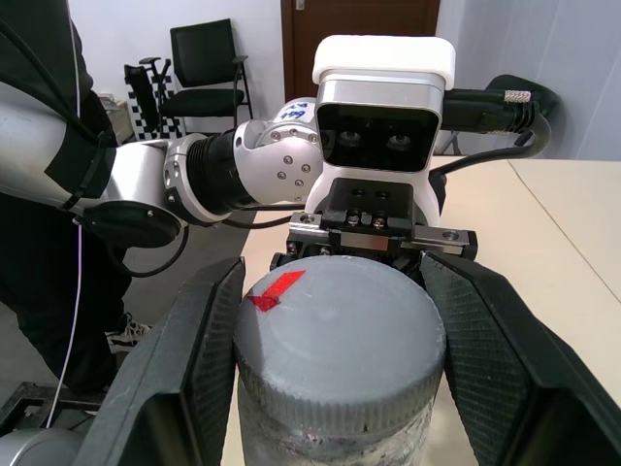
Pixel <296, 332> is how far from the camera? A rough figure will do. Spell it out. eighty millimetres
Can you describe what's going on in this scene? A gripper with dark, textured jaws is in the foreground around an object, with a white and black robot arm behind it over a pale tabletop. A person in dark clothes stands on the left. In the background there are black chairs, light walls and a brown door.
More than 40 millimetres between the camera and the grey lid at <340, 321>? yes
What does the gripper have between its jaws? It has a round container with a grey, ridged-edge lid between its jaws.
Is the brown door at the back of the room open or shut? The brown door looks shut.
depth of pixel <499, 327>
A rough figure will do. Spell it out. sixty-five millimetres
